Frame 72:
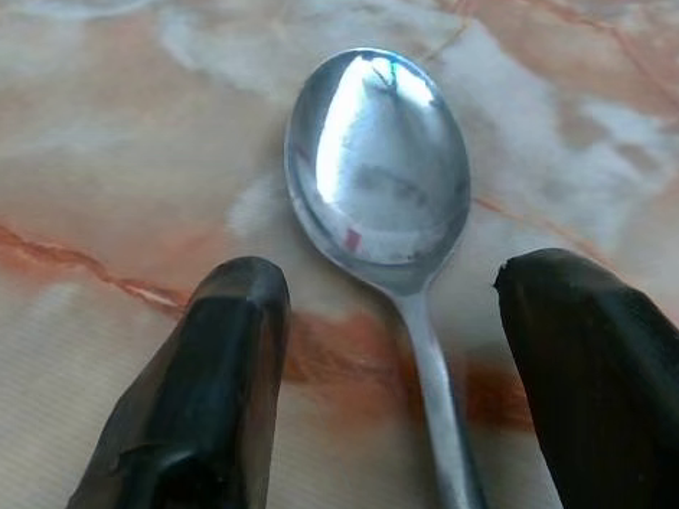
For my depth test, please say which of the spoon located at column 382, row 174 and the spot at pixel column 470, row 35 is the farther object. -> spot at pixel column 470, row 35
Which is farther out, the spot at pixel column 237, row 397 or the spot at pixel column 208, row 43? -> spot at pixel column 208, row 43
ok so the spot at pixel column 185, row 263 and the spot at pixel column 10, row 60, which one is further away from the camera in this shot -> spot at pixel column 10, row 60
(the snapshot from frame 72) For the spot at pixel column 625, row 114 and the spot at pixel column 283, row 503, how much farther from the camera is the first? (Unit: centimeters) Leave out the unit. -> 6.1
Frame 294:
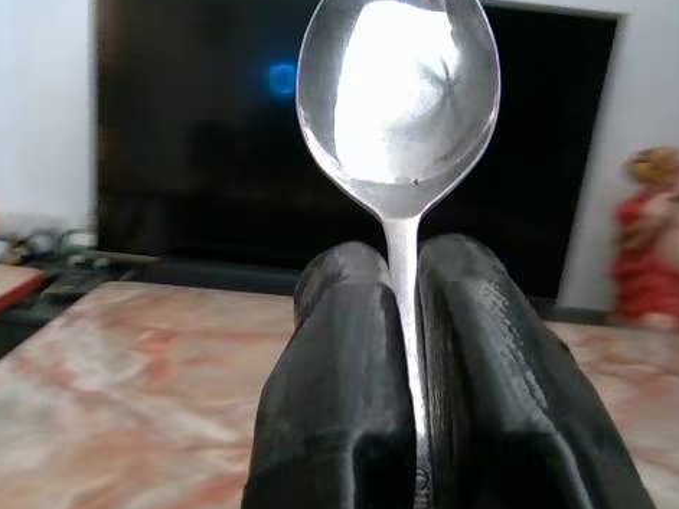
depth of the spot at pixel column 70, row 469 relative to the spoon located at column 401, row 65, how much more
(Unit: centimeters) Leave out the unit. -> 29.4
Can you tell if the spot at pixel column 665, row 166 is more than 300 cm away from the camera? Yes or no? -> no
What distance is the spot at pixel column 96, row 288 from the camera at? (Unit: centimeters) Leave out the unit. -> 83.2
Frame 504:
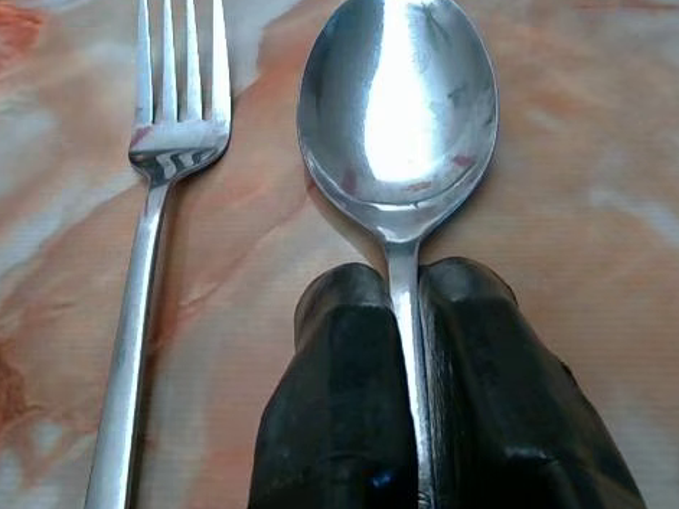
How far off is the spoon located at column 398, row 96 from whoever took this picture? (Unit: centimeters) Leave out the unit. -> 12.9
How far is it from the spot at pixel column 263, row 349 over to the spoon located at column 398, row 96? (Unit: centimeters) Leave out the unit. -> 6.3
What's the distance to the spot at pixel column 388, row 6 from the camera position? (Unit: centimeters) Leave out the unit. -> 13.3
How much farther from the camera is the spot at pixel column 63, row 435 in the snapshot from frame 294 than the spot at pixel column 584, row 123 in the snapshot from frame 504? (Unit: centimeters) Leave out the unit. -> 32.2
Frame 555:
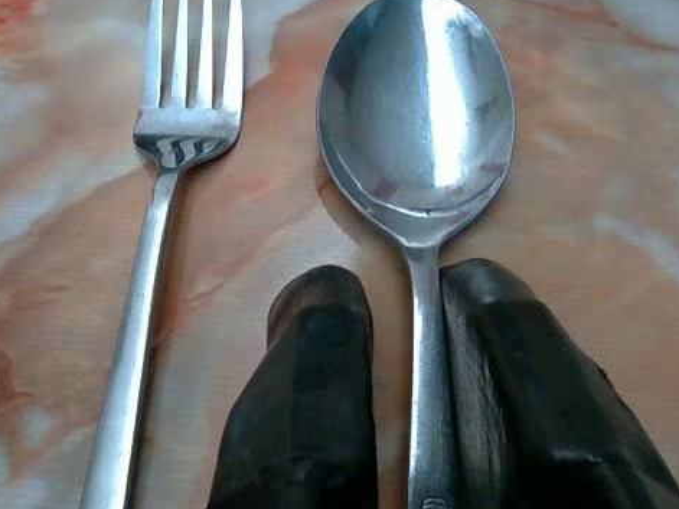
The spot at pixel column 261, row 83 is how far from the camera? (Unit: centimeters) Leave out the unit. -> 14.0
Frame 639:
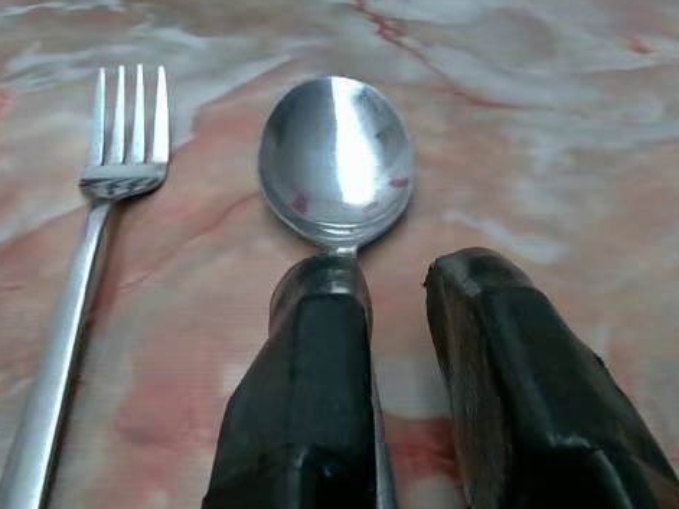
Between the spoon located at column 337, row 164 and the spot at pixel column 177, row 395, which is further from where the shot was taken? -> spoon located at column 337, row 164
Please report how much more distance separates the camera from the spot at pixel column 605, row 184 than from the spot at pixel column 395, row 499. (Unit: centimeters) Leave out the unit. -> 7.1
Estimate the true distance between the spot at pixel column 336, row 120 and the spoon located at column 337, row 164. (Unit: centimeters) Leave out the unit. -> 1.4
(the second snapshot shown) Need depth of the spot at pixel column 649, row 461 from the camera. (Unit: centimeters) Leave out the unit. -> 50.8
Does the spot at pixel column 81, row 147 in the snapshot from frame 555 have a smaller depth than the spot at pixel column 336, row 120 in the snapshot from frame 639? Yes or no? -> yes
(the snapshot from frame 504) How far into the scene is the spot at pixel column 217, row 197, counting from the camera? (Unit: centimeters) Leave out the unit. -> 12.6
